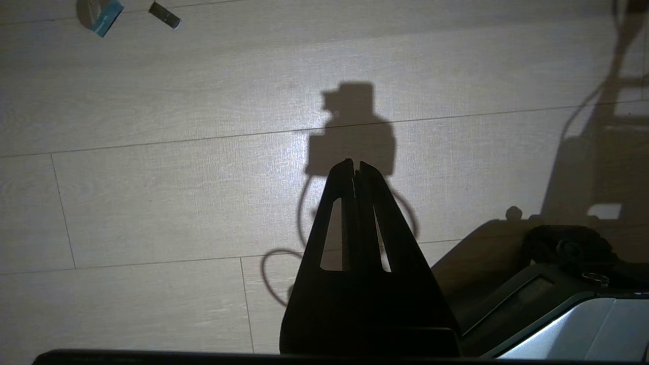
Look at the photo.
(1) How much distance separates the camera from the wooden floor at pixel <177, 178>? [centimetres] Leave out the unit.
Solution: 54.0
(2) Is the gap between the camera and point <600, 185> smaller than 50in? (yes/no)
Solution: Yes.
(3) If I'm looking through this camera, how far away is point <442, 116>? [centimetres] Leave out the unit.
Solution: 51.6
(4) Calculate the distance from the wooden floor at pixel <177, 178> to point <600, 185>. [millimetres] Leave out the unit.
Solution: 687
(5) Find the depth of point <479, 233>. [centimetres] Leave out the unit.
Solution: 54.6
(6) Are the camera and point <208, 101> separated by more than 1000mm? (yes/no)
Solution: No.
